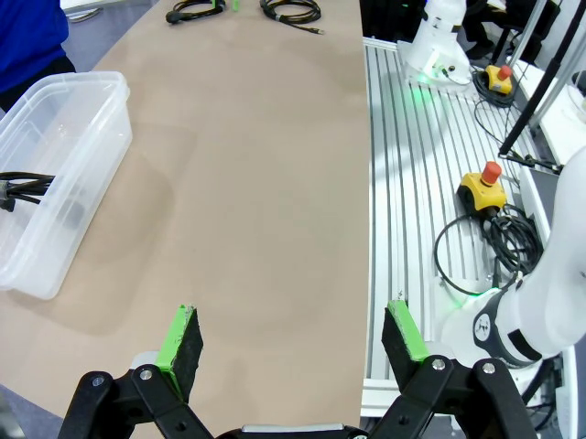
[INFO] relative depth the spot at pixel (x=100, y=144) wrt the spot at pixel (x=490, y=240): -20.4 cm.
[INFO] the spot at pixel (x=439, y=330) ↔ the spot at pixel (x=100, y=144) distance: 58.6 cm.
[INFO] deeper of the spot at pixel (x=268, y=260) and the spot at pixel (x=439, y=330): The spot at pixel (x=439, y=330).
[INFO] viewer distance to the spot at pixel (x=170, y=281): 37.4 cm.
